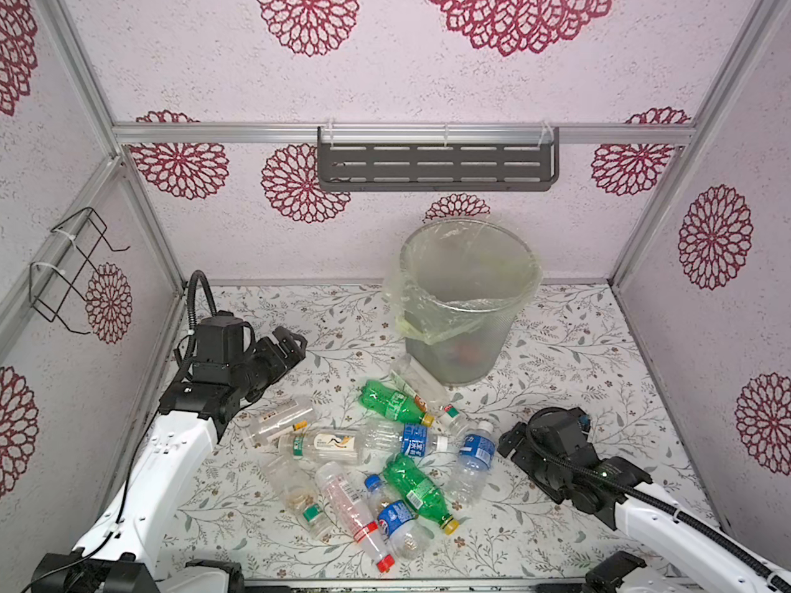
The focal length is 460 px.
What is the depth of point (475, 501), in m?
0.844
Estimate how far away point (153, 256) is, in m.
1.165
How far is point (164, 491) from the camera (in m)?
0.471
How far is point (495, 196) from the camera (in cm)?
109.7
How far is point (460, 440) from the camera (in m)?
0.942
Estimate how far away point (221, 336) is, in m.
0.603
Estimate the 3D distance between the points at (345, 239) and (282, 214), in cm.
16.6
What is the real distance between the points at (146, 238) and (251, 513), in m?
0.702
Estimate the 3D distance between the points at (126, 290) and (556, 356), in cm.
99.7
